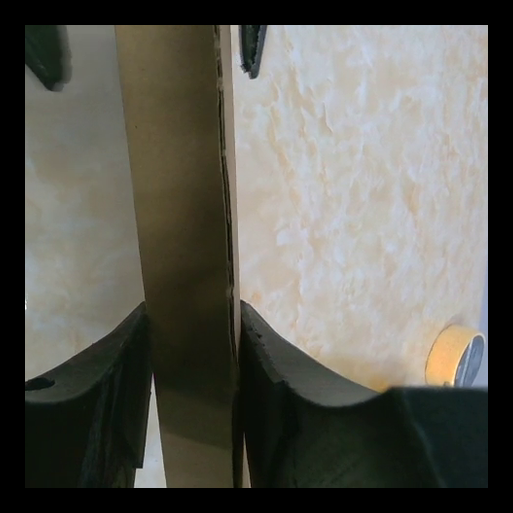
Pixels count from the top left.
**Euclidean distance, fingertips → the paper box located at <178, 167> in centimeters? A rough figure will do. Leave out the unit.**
7

